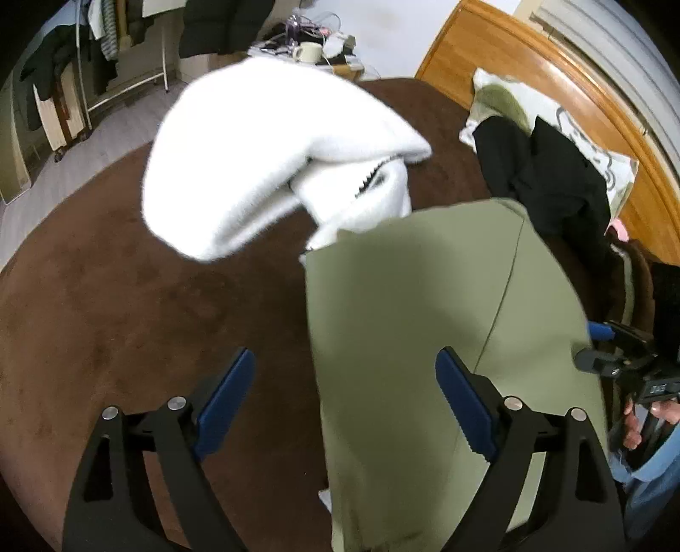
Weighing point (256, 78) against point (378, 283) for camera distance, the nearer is point (378, 283).
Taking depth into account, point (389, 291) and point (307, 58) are 114.0 centimetres apart.
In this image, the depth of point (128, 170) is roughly 26.3 centimetres.
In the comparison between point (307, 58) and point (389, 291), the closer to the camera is point (389, 291).
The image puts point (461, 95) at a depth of 66.4 centimetres.
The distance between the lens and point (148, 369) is 19.1 centimetres.
